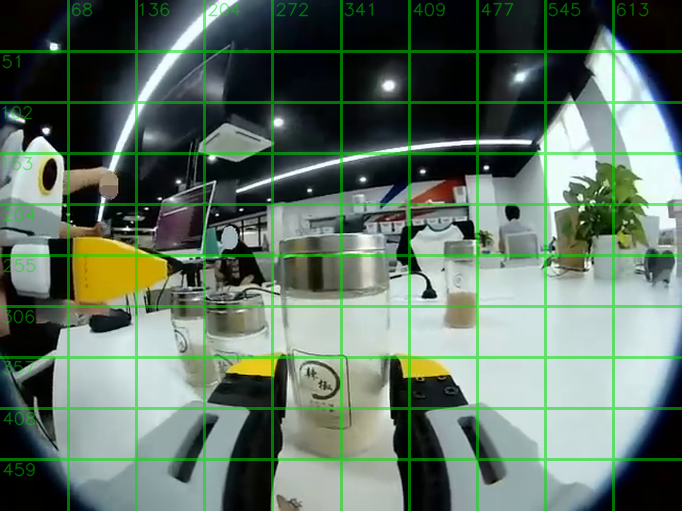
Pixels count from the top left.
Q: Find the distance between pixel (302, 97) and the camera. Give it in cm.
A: From the lens, pixel (302, 97) is about 240 cm away.
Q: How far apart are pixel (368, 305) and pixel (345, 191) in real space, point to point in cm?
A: Pixel (368, 305) and pixel (345, 191) sit about 579 cm from each other.
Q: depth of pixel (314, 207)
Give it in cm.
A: The camera is separated from pixel (314, 207) by 565 cm.
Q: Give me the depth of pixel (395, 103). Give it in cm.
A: The estimated depth of pixel (395, 103) from the camera is 259 cm.
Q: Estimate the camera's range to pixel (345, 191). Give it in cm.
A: Pixel (345, 191) is at a depth of 564 cm.
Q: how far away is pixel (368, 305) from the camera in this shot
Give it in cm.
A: Pixel (368, 305) has a depth from the camera of 9 cm.
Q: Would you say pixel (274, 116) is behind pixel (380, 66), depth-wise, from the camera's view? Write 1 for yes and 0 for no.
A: 1
